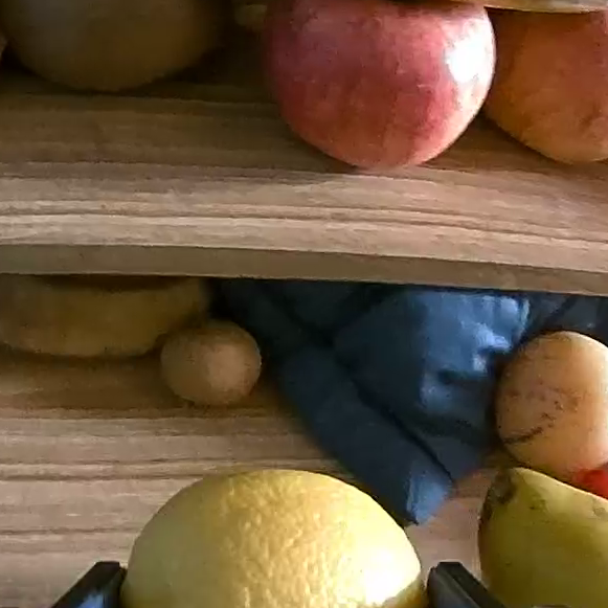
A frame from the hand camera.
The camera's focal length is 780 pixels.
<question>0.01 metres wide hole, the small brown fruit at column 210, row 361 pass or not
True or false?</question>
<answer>False</answer>
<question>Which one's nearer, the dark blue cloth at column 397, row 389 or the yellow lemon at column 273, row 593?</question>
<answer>The yellow lemon</answer>
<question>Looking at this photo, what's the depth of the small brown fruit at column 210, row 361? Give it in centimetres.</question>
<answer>Approx. 23.0 centimetres</answer>
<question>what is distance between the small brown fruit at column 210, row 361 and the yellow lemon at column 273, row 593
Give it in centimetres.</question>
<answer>Approx. 11.5 centimetres</answer>
